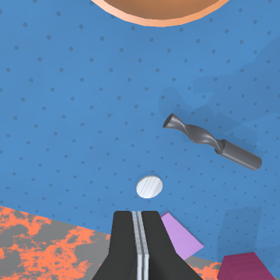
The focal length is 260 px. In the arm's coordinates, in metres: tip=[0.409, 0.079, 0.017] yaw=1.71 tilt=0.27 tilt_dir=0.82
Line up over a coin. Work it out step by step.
Coin: at (148, 186)
Spot straight below the gripper: (110, 152)
Error right in the image ≈ 0.030 m
Error up in the image ≈ -0.033 m
Image right, in the arm's axes = (cos(yaw), sin(yaw)) = (cos(1.71), sin(1.71)) = (-0.139, 0.990)
Image up, in the arm's axes = (-sin(yaw), cos(yaw)) = (-0.990, -0.139)
Move = error right * image right + error up * image up = 0.030 * (-0.139, 0.990) + (-0.033) * (-0.990, -0.139) = (0.029, 0.034) m
New position = tip + move = (0.409, 0.079) + (0.029, 0.034) = (0.438, 0.113) m
Distance to move = sqrt(0.029^2 + 0.034^2) = 0.045 m
Lined up to begin with (within 0.02 m)? 0.045 >= 0.02, so no
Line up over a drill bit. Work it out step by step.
Drill bit: at (219, 145)
Spot straight below the gripper: (110, 152)
Error right in the image ≈ 0.076 m
Error up in the image ≈ 0.003 m
Image right, in the arm's axes = (cos(yaw), sin(yaw)) = (cos(1.71), sin(1.71)) = (-0.139, 0.990)
Image up, in the arm's axes = (-sin(yaw), cos(yaw)) = (-0.990, -0.139)
Move = error right * image right + error up * image up = 0.076 * (-0.139, 0.990) + 0.003 * (-0.990, -0.139) = (-0.014, 0.075) m
New position = tip + move = (0.409, 0.079) + (-0.014, 0.075) = (0.395, 0.154) m
Distance to move = sqrt((-0.014)^2 + 0.075^2) = 0.076 m
Lined up to begin with (within 0.02 m)? 0.076 >= 0.02, so no
